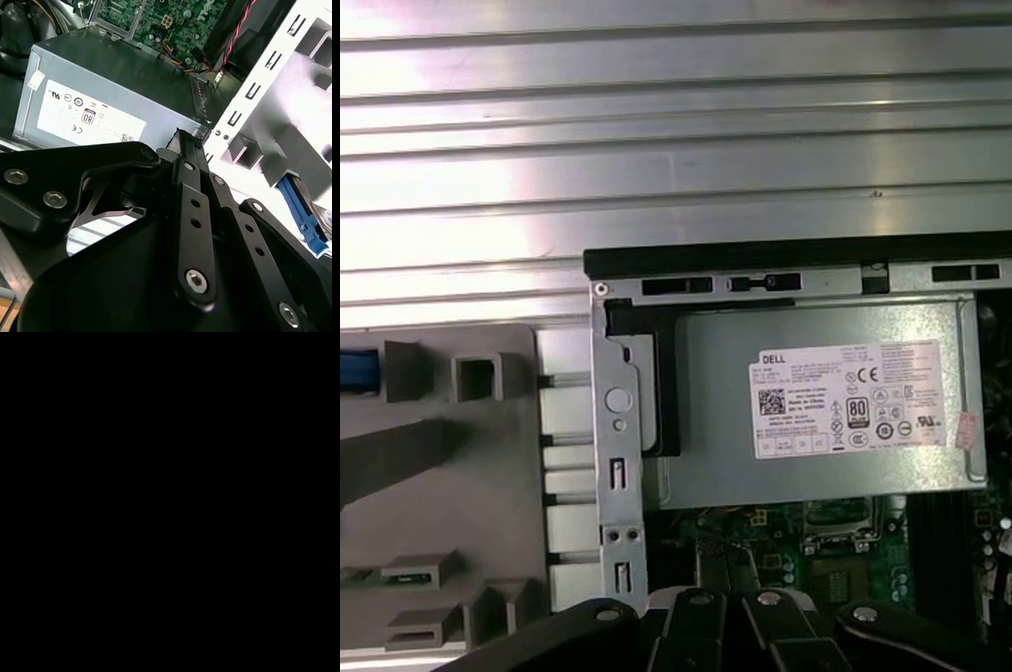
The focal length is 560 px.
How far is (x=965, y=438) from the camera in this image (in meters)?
0.215

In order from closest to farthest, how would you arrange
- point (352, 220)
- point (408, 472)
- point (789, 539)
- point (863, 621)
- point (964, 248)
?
point (863, 621) → point (964, 248) → point (408, 472) → point (789, 539) → point (352, 220)

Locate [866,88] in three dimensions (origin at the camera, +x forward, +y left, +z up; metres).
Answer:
(0.383, -0.133, 0.173)

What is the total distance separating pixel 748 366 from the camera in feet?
0.711

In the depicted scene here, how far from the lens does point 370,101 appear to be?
384 mm

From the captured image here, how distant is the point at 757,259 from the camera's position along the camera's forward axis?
207 mm

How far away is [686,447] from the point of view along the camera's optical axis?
0.215 metres

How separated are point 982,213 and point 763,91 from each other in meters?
0.174

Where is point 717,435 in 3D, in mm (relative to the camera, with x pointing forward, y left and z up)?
(216, -16, -38)

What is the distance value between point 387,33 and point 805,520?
432 millimetres

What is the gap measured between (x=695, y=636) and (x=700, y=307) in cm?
13.6

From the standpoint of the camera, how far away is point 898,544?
1.148 ft

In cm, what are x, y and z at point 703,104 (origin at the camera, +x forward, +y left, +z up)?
(38.3, -1.9, 16.0)

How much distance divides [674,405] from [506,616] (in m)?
0.229

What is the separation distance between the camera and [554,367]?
1.229 ft

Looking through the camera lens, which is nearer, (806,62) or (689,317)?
(689,317)

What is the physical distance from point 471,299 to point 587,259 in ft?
0.667

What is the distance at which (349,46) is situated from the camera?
38.6cm

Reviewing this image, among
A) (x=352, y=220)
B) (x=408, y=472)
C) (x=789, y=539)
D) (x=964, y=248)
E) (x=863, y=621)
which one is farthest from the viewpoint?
(x=352, y=220)

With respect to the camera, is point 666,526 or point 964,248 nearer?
point 964,248

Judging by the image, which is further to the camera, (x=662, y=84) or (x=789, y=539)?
(x=662, y=84)

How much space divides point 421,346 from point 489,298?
5.4 cm

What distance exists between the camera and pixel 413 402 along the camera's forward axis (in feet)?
1.210
